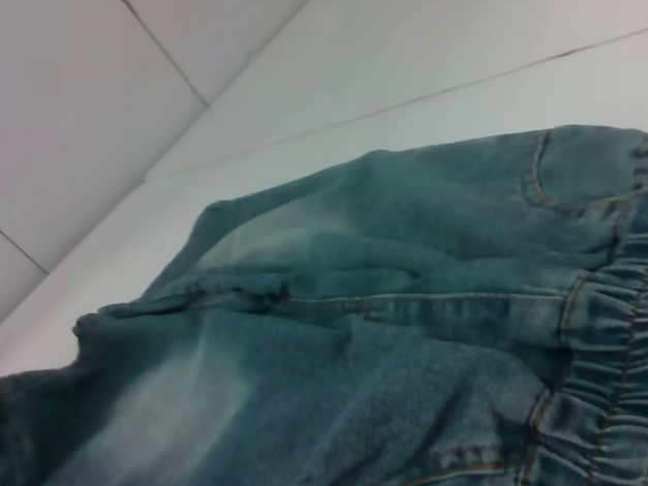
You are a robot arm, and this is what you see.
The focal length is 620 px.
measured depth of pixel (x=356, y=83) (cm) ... 73.7
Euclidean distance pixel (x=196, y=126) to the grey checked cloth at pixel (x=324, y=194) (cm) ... no grey checked cloth in this image
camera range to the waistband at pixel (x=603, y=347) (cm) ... 25.1
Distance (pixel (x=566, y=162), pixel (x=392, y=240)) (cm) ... 11.4
